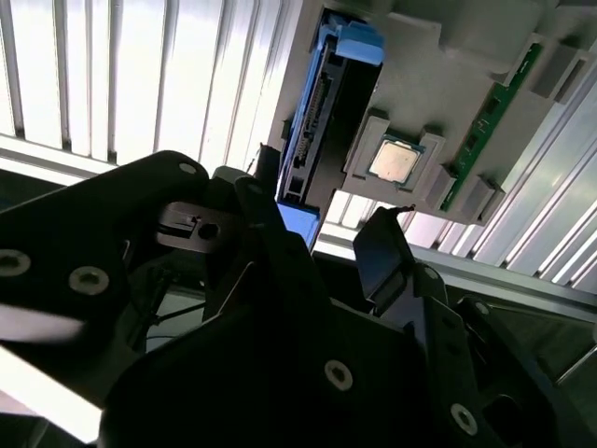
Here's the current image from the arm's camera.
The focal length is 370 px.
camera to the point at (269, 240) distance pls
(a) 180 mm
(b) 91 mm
b

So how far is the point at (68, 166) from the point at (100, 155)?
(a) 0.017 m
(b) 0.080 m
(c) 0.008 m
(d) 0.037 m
d

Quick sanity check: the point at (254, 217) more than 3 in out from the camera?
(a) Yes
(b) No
a

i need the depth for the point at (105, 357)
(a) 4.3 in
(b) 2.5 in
b

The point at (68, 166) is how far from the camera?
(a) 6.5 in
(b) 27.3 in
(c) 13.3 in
c

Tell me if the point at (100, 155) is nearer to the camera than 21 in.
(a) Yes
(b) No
a

